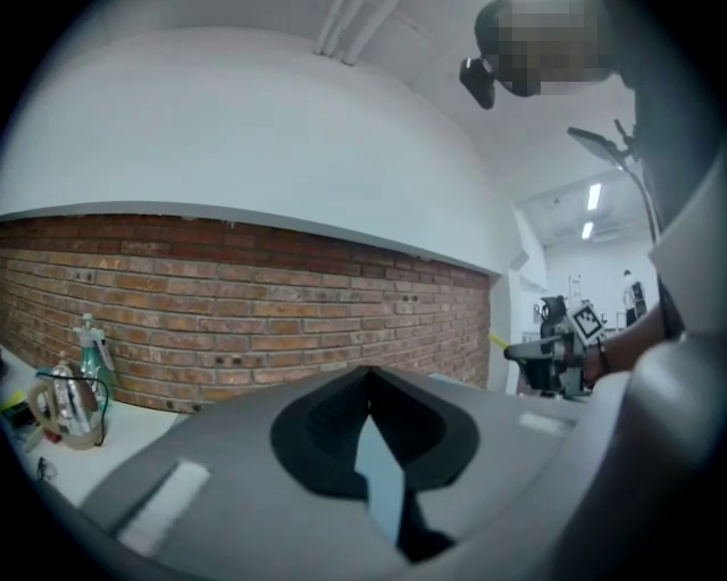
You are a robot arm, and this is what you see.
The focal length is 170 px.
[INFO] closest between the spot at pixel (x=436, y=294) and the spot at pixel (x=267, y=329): spot at pixel (x=267, y=329)
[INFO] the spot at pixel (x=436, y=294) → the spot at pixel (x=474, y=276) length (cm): 55.9
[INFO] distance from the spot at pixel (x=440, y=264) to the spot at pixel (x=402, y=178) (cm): 55.8
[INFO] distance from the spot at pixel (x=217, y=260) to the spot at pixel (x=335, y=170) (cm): 50.9
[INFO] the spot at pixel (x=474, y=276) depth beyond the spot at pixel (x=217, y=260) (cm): 80.9
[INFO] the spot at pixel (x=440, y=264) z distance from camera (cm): 102.0
